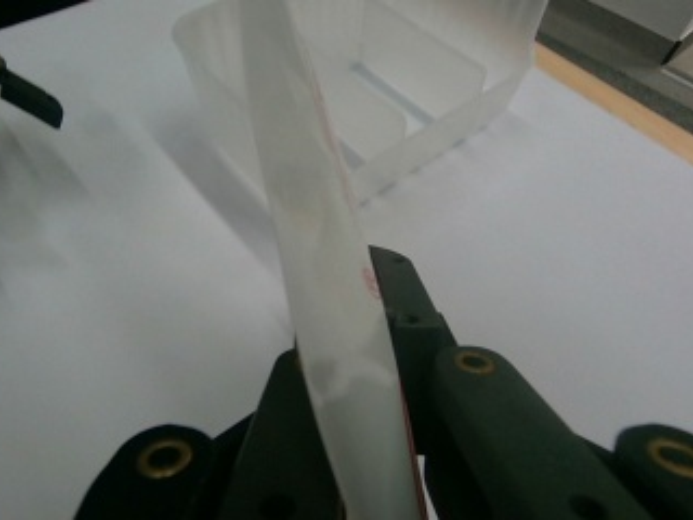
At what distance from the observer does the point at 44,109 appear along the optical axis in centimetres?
29.8

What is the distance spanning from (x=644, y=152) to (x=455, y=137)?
0.151 m

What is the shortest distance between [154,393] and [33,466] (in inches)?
2.68

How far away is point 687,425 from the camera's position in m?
0.264

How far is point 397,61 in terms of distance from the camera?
38.9 cm

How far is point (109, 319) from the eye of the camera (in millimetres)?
279

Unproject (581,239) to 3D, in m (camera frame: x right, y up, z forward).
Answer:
(0.159, 0.014, 0.328)

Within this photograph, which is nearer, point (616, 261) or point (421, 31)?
point (616, 261)

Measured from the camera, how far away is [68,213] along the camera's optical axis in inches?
12.55

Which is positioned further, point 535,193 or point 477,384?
point 535,193

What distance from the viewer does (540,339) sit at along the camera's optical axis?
11.28 inches

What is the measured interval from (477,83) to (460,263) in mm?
135

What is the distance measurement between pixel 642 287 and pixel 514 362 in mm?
107

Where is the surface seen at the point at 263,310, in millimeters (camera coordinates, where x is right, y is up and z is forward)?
(-52, -31, 287)

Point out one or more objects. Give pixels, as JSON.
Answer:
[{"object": "tub", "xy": [384, 89]}, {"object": "packet", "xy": [319, 248]}]

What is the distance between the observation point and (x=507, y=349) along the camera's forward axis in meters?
0.281

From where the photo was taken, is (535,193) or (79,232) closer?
(79,232)

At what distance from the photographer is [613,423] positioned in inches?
10.31
